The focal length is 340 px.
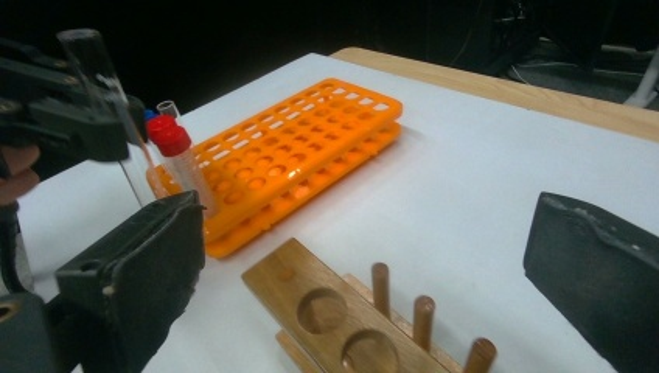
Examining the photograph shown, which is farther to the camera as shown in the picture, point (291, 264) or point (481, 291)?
point (481, 291)

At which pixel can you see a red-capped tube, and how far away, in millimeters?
(174,153), 218 millimeters

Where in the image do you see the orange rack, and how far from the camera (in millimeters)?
(311, 140), 325 millimeters

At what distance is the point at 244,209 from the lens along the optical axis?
27.0 cm

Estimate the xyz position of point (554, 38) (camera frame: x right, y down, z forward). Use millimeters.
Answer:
(1129, -746, 1671)

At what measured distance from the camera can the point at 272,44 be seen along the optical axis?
4.143ft

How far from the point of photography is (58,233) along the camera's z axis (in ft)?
1.158

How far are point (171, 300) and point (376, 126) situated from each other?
0.945 ft

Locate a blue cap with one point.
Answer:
(149,115)

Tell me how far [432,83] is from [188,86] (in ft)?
2.648

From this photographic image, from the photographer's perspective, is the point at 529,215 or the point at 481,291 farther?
the point at 529,215

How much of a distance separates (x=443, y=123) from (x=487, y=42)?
1.339m

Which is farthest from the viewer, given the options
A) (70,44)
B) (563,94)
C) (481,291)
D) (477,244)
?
(563,94)

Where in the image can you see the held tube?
(92, 69)

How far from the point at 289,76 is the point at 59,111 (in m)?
0.445

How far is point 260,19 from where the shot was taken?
1.188m

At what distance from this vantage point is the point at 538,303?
22.3 centimetres

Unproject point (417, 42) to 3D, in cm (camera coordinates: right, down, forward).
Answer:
(39.6, -64.2, 149.3)

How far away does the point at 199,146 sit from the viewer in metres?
0.348

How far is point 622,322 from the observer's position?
0.064 metres

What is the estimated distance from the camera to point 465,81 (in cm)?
49.8
